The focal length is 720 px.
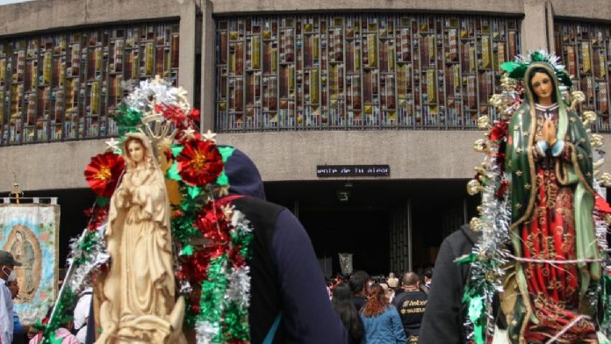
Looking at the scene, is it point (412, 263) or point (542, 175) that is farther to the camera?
point (412, 263)

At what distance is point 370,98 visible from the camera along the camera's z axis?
883 inches

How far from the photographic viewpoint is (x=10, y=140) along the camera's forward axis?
24.2 metres

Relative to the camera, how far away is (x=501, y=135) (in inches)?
143

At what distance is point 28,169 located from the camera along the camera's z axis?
23329 mm

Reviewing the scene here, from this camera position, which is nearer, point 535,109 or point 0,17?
point 535,109

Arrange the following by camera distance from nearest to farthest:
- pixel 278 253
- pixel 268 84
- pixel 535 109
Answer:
pixel 278 253
pixel 535 109
pixel 268 84

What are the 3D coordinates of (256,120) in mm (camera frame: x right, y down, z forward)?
(-1501, -1587, 22560)

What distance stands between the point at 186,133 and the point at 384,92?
19.6 metres

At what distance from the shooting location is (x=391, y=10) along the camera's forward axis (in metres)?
22.6

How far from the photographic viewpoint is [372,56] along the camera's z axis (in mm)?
22634

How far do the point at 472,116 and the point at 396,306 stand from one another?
1338 centimetres

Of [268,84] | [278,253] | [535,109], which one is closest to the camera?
[278,253]

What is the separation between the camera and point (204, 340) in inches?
109

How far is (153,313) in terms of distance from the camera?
2.78 meters

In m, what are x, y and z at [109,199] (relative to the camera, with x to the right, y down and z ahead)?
(-0.84, 0.12, 3.15)

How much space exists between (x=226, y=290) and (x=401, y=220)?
75.8 ft

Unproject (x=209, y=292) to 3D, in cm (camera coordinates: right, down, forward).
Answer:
(-38, 47, 283)

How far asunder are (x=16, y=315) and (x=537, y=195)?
735cm

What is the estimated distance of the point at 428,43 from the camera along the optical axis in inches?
891

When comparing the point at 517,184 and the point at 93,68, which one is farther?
the point at 93,68

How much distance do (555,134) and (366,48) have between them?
1968 centimetres

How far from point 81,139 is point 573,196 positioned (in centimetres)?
2177
